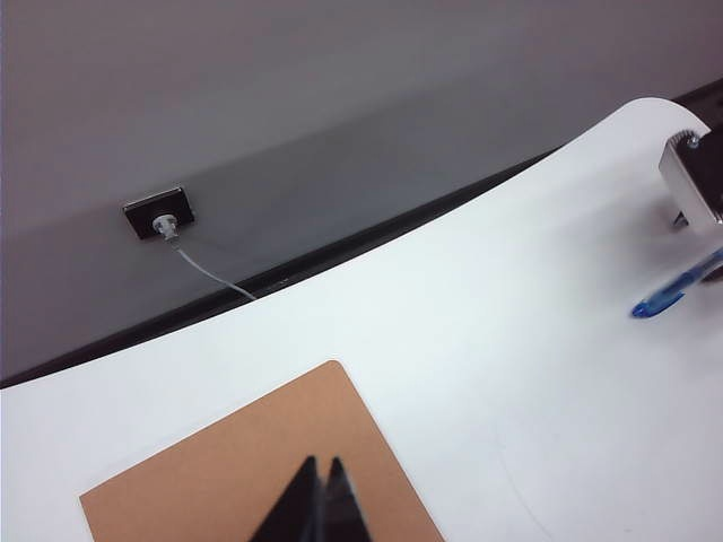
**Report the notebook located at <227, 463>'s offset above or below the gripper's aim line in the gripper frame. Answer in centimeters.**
Down by 19.2 centimeters.

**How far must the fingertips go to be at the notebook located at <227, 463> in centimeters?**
26.9 centimeters.

